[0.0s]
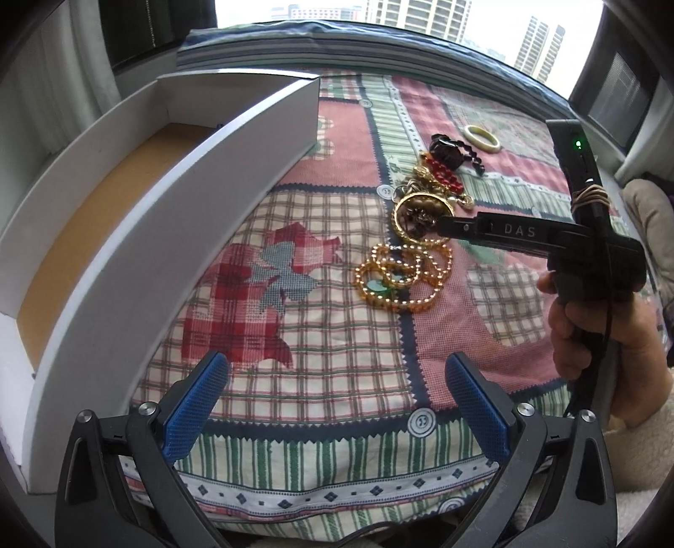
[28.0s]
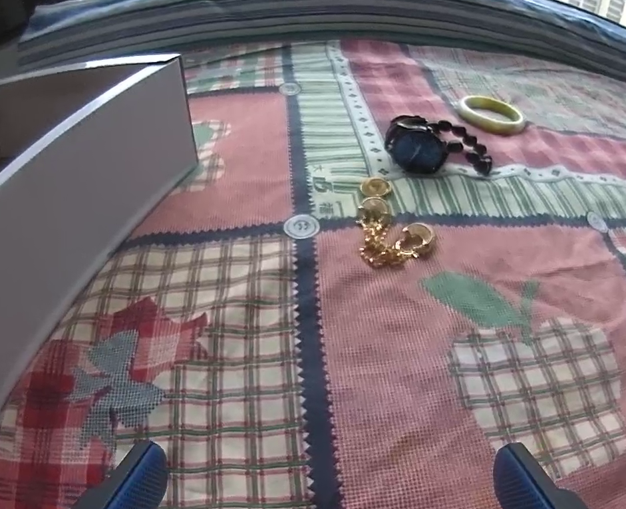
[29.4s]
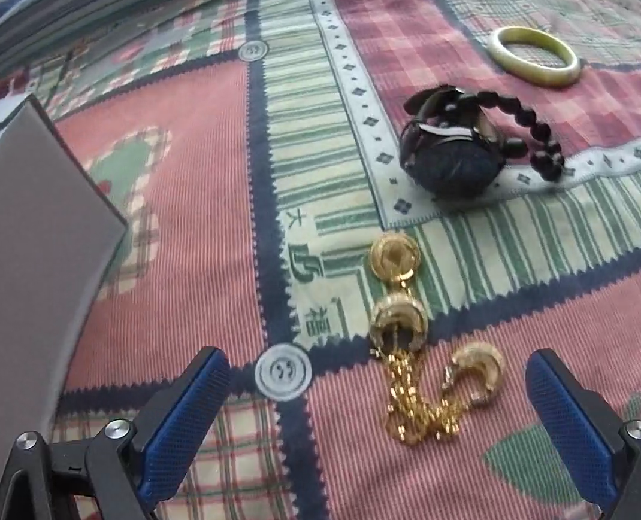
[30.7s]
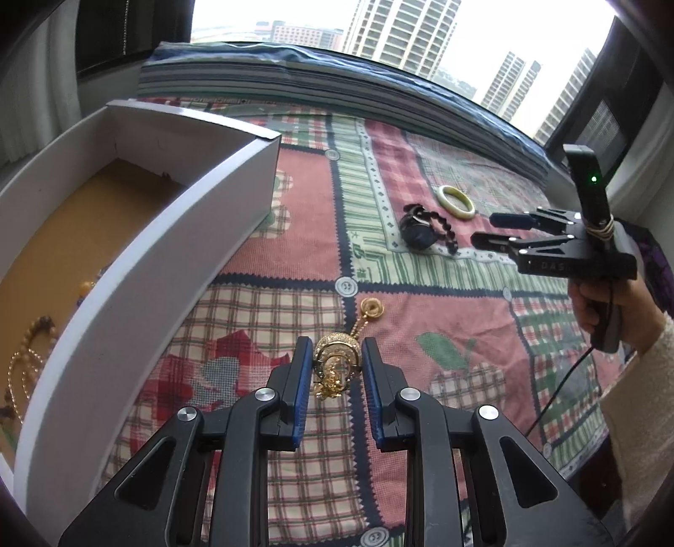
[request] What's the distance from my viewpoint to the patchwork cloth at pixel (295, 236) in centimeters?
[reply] 27.7 centimeters
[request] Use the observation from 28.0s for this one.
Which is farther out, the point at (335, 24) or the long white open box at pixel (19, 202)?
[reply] the point at (335, 24)
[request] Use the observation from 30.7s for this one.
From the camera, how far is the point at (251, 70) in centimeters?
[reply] 39.1 centimeters
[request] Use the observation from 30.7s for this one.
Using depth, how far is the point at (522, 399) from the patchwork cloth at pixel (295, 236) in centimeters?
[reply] 33.7 centimeters
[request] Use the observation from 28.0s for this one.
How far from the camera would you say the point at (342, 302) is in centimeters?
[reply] 22.9 centimeters
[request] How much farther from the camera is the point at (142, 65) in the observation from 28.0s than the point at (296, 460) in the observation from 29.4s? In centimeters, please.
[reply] 13.7 centimeters
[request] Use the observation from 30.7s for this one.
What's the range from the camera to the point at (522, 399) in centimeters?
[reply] 23.1 centimeters
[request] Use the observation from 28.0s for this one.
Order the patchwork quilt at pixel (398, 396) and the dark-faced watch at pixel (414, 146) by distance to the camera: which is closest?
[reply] the patchwork quilt
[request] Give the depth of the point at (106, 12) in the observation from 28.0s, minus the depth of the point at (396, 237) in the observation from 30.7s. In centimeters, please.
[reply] 19.8 centimeters
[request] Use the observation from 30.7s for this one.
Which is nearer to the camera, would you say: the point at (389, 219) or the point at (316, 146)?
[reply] the point at (389, 219)
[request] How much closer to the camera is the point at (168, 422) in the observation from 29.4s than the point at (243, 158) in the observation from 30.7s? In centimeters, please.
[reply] 9.8 centimeters
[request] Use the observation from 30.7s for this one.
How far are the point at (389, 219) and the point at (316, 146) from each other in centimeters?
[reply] 17.8 centimeters
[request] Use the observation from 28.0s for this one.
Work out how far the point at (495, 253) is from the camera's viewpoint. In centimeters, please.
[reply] 25.9 centimeters
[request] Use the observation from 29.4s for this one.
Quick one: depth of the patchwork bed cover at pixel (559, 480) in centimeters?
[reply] 10.5 centimeters
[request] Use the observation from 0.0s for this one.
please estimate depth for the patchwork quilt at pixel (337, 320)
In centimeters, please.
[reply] 20.6 centimeters
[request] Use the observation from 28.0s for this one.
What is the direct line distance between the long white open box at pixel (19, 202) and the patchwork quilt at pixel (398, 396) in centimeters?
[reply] 22.0 centimeters
